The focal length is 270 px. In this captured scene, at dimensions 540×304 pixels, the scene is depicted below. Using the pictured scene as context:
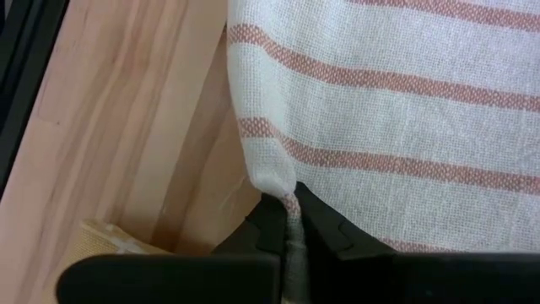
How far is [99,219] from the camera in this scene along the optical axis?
4.38 inches

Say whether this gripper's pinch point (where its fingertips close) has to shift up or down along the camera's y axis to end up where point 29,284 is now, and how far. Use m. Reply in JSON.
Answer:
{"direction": "down", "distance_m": 0.036}

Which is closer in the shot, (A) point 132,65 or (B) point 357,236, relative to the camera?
(B) point 357,236

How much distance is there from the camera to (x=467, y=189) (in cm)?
10.6

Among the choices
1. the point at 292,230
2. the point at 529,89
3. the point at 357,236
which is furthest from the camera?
the point at 529,89

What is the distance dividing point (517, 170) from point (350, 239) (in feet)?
0.297

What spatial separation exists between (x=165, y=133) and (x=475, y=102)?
123 mm

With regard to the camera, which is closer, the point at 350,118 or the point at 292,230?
the point at 292,230

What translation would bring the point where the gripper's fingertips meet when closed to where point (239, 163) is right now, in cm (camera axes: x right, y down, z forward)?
(-2.2, -1.4, 0.2)

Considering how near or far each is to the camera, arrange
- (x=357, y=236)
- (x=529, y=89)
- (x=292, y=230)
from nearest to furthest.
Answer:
(x=357, y=236) < (x=292, y=230) < (x=529, y=89)

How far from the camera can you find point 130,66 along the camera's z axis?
109 mm

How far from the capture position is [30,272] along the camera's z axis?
0.112 metres

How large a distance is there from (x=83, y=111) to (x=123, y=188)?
0.114ft

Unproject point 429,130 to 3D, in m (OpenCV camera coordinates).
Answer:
(0.063, -0.009, 0.107)

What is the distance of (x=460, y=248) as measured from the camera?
106mm

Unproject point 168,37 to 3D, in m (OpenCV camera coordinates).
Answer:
(-0.040, -0.046, 0.109)

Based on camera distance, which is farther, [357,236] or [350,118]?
[350,118]

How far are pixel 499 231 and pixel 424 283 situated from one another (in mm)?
98

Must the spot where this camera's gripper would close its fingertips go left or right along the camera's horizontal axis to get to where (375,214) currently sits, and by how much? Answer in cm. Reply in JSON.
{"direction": "right", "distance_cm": 3.1}

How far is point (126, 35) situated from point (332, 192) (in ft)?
0.337

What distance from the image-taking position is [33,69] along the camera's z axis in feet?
0.357

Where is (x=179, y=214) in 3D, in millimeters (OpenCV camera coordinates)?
(-36, 25, 111)

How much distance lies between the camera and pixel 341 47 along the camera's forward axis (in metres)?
0.108

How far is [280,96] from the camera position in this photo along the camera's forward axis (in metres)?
0.105

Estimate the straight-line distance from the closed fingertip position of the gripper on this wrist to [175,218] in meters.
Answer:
0.049

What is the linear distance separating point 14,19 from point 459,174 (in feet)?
0.608

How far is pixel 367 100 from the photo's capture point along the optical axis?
10.7 centimetres
